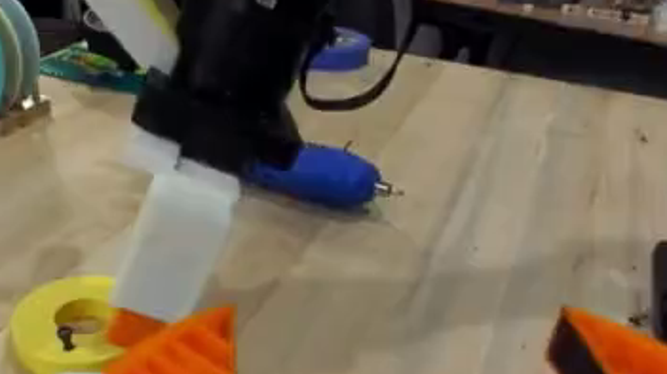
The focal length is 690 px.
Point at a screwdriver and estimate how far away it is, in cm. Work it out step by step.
Pixel: (333, 179)
Opposite edges: (319, 203), (333, 148)
Size in pixels = sqrt((333 - 319)^2 + (203 - 148)^2) = 57 px
Real size: about 4.7 cm
Distance from the camera = focal length * real size / size in pixels = 690 * 4.7 / 57 = 56.9 cm
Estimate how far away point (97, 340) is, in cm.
41.2
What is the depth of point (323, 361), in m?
0.429
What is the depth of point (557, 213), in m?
0.594
